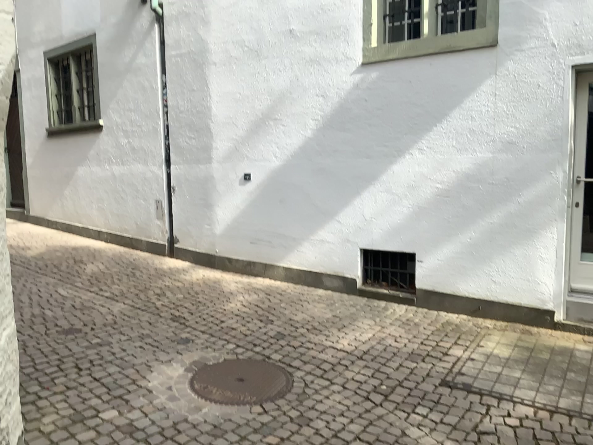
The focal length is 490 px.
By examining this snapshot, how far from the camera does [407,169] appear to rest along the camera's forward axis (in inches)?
187

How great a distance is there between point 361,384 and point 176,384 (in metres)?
1.32

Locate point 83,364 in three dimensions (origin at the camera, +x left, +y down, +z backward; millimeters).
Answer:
(1573, 1066, -3729)

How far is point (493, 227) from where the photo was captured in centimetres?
433

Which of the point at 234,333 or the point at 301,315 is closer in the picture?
the point at 234,333

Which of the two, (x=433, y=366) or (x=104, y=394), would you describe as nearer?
(x=104, y=394)

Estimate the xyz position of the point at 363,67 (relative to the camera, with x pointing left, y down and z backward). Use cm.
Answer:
(-72, -155, -492)

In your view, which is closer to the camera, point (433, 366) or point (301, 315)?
point (433, 366)

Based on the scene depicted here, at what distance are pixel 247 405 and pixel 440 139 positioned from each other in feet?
9.45

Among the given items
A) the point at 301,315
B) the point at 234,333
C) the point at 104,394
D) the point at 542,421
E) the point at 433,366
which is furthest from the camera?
the point at 301,315

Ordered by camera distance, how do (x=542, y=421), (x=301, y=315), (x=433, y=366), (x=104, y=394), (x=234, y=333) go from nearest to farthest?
1. (x=542, y=421)
2. (x=104, y=394)
3. (x=433, y=366)
4. (x=234, y=333)
5. (x=301, y=315)

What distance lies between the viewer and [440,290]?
15.3ft

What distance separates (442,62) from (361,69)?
820 millimetres

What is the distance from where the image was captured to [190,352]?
161 inches

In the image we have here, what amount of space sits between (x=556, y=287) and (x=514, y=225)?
0.61 m

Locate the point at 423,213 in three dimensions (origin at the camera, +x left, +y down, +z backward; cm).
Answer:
(-126, -9, -470)

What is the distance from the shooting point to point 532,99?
4.06m

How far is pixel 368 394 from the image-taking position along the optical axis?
3402mm

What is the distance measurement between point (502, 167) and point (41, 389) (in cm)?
394

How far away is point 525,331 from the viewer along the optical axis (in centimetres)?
419

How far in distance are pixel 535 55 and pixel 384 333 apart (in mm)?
2643

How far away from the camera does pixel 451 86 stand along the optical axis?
14.6 feet

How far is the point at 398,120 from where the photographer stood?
188 inches
